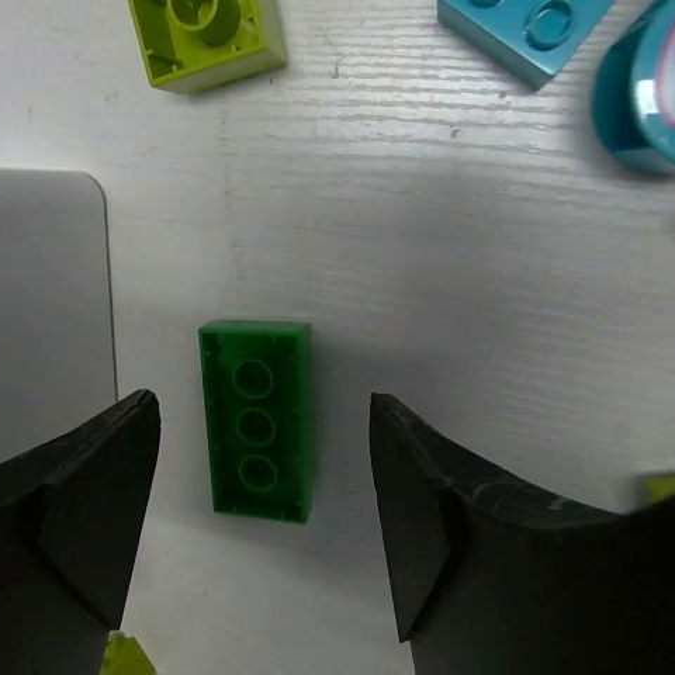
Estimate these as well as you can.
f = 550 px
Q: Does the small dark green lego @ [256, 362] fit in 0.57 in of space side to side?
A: No
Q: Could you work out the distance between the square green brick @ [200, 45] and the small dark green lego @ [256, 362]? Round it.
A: ~3 in
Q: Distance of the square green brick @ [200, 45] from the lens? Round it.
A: ~5 in
